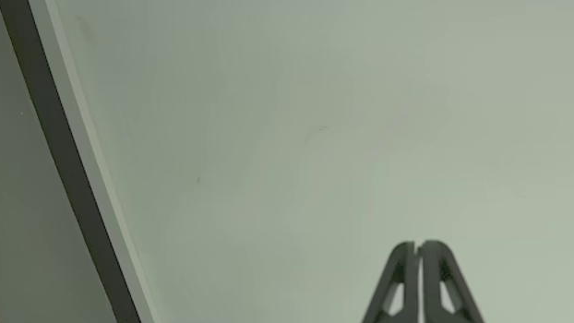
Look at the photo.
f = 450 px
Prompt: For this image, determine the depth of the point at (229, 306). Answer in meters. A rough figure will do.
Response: 0.77 m

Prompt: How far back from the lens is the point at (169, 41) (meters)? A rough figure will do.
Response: 0.63 m

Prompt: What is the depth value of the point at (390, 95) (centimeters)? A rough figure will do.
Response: 57 cm

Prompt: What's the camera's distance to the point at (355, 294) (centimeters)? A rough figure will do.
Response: 70 cm

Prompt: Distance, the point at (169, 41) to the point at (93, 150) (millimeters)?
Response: 195 mm

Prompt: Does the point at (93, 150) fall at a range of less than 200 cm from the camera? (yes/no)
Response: yes

